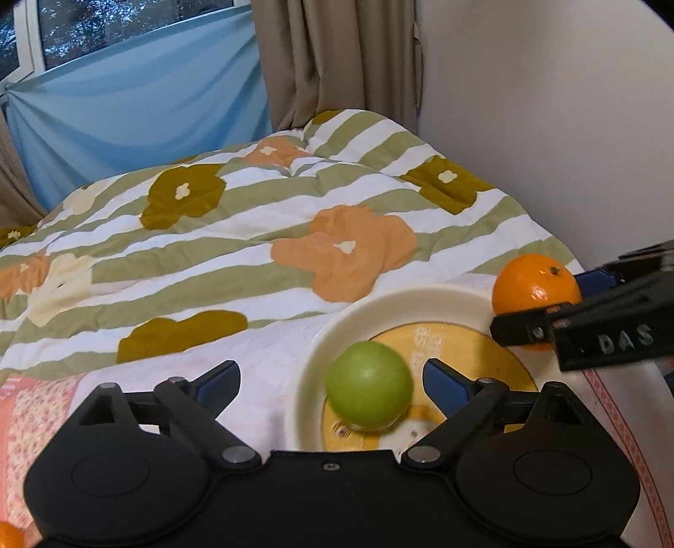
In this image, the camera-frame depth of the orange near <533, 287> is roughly 14.6 centimeters.
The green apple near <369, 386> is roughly 5.2 centimeters across.
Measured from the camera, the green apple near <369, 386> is 16.7 centimeters away.
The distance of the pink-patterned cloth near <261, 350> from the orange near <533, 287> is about 20.2 centimeters.
